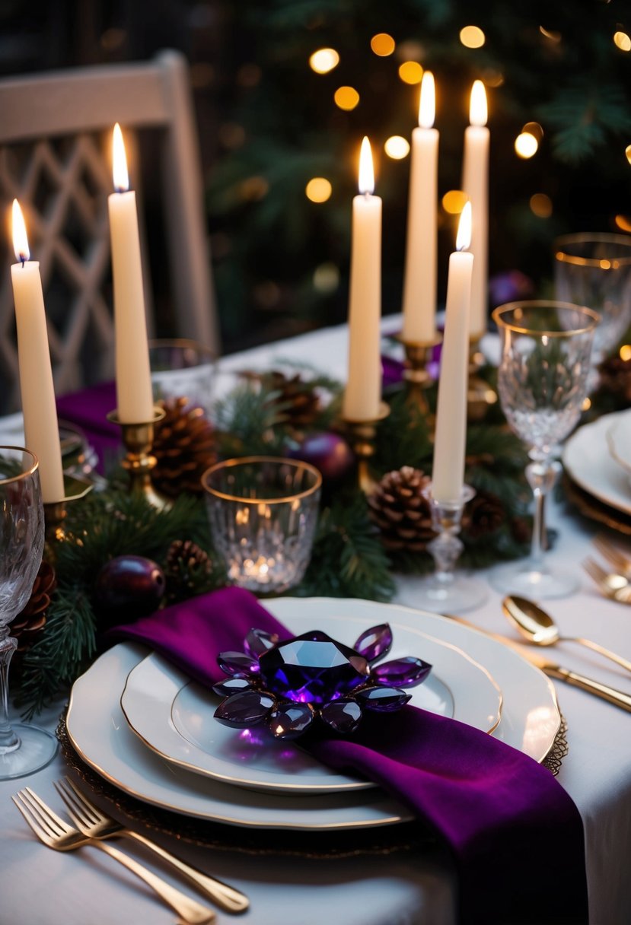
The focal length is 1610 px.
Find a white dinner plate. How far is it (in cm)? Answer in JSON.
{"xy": [280, 808], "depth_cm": 84.5}
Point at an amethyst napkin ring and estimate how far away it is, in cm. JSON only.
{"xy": [313, 681], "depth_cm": 89.8}
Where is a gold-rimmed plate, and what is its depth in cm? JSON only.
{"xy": [278, 761], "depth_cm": 87.9}
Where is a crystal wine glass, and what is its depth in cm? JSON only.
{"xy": [542, 411], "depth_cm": 113.8}
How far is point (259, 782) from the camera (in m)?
0.843
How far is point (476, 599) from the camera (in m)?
1.115
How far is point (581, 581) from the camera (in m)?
1.144
